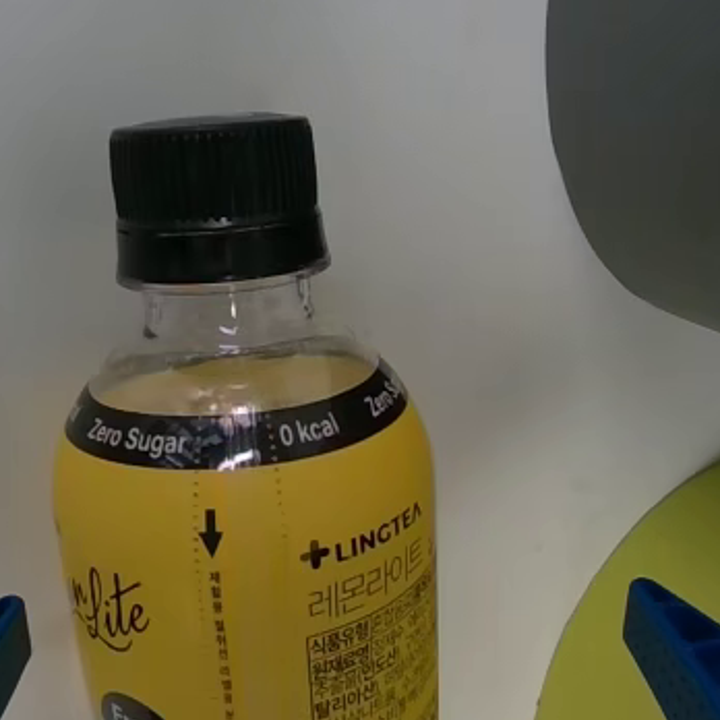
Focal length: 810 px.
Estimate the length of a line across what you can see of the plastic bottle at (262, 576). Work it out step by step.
Actual size ≈ 5.8 cm
Edges: (64, 580), (434, 573)
Size in the image = sqrt((434 - 64)^2 + (580 - 573)^2) = 370 px
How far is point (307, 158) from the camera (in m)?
0.117
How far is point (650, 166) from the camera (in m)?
0.171
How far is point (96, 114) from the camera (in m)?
0.141
